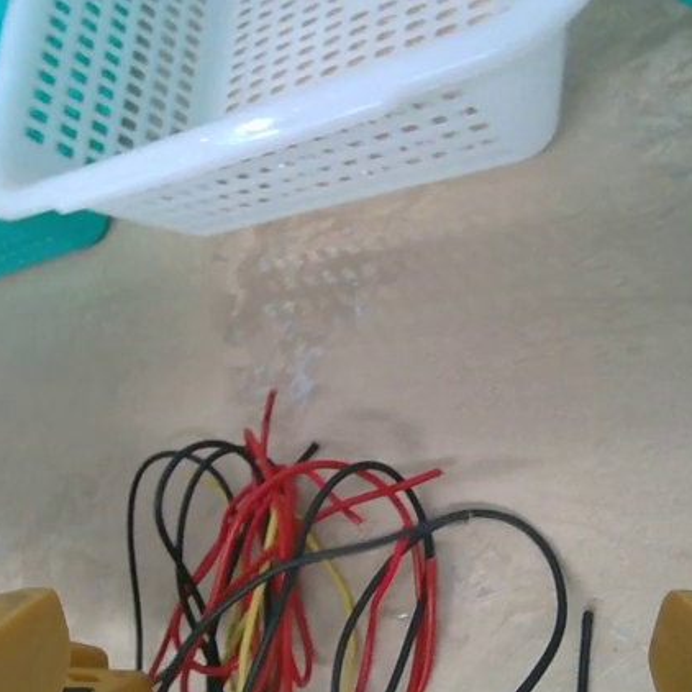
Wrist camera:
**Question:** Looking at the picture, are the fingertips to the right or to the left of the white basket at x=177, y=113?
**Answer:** right

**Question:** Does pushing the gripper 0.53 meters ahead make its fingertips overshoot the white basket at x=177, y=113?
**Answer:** yes

